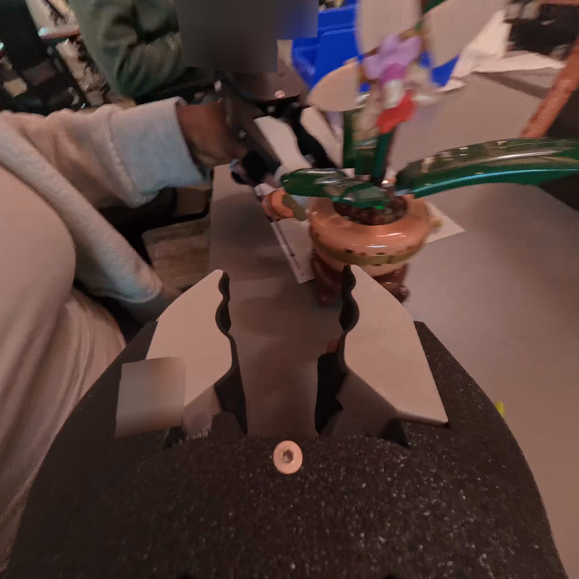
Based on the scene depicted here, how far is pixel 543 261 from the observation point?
0.692ft

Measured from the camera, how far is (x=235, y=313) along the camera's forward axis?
0.204 meters

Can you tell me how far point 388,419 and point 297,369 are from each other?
0.372ft

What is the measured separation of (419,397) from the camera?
65 millimetres

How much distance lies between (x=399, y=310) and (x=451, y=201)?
0.817ft

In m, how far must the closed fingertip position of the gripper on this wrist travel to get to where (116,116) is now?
0.269

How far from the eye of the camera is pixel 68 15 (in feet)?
10.678

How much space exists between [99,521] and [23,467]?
19.7 centimetres

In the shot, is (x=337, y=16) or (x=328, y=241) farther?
(x=337, y=16)

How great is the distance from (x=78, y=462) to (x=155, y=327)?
0.041 m

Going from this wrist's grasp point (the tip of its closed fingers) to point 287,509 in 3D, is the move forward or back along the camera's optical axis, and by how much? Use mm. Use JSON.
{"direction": "back", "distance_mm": 101}

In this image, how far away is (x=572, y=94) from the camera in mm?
230

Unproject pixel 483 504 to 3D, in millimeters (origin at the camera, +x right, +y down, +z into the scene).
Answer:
(37, 41, 46)

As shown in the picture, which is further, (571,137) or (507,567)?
(571,137)

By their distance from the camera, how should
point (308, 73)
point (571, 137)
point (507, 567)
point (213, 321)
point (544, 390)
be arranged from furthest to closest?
point (308, 73) > point (571, 137) > point (544, 390) > point (213, 321) > point (507, 567)

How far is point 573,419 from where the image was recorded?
0.462ft

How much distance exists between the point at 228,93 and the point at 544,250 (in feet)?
0.984

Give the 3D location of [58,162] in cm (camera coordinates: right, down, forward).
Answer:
(-24.5, -13.5, 25.8)

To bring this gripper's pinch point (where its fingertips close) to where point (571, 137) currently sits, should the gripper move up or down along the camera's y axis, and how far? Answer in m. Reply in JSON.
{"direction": "up", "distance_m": 0.137}

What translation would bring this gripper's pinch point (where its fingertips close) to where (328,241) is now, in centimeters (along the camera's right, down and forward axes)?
(2.7, -2.0, 1.0)

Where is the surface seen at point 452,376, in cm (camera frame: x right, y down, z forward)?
(4.7, 2.5, 7.0)

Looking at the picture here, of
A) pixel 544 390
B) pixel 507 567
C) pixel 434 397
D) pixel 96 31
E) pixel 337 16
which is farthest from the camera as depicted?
pixel 96 31

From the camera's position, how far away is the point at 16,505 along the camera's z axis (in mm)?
155

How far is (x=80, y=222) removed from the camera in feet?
0.698

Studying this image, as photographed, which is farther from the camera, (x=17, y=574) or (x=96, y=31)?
(x=96, y=31)

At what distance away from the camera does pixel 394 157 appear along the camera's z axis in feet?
1.115

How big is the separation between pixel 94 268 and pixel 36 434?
0.139m
